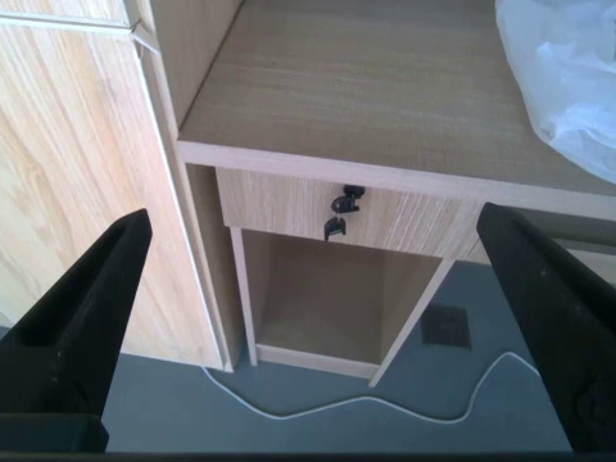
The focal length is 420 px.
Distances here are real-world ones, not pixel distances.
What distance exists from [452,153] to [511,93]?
0.127 metres

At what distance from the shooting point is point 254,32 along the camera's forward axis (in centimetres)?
50.8

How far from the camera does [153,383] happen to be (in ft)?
2.992

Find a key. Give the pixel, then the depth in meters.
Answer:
(342, 207), 0.422 meters

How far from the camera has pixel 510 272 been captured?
115mm

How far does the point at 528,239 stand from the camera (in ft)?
0.361

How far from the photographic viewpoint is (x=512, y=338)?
104.4 centimetres

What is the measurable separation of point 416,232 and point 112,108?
33.0 centimetres

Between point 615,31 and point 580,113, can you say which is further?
point 615,31

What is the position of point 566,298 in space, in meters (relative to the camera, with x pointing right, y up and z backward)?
(0.055, -0.014, -0.094)

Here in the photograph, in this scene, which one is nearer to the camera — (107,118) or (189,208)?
(107,118)

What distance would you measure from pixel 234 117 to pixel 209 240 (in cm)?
19.6

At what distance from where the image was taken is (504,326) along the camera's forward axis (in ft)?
3.461

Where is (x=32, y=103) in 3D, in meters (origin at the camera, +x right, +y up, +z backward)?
(-0.248, 0.115, -0.360)

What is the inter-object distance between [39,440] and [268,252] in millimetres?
754

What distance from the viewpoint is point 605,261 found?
46.9 centimetres

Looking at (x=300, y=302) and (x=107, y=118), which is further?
(x=300, y=302)

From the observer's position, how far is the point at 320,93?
0.444 meters
